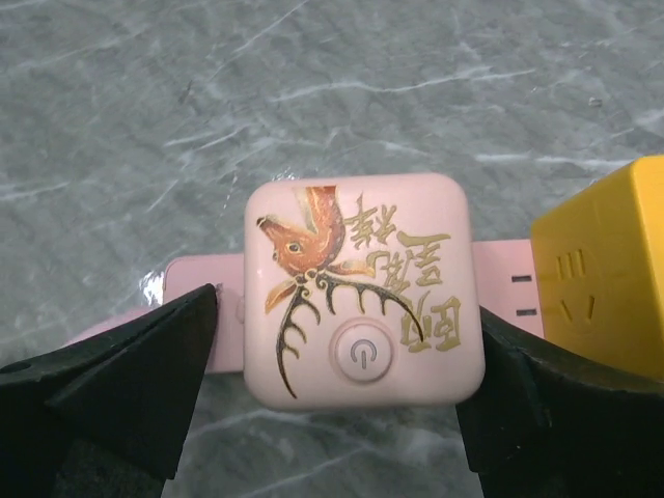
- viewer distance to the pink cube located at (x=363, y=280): 95 mm
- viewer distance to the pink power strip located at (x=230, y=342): 151 mm
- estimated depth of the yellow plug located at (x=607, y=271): 115 mm
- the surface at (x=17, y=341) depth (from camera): 179 mm
